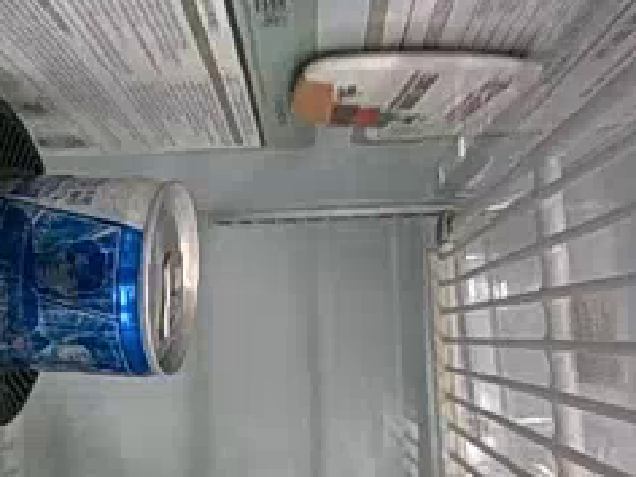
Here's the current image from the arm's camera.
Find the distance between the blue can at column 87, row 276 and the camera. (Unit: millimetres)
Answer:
125 millimeters.
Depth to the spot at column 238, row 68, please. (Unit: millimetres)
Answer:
171 millimeters.
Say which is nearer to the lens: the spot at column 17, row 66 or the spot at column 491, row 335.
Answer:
The spot at column 17, row 66.
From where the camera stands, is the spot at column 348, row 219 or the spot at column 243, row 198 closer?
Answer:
The spot at column 243, row 198.
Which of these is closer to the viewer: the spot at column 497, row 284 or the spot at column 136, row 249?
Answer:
The spot at column 136, row 249.
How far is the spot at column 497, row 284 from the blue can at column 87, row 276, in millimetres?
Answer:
203 millimeters.
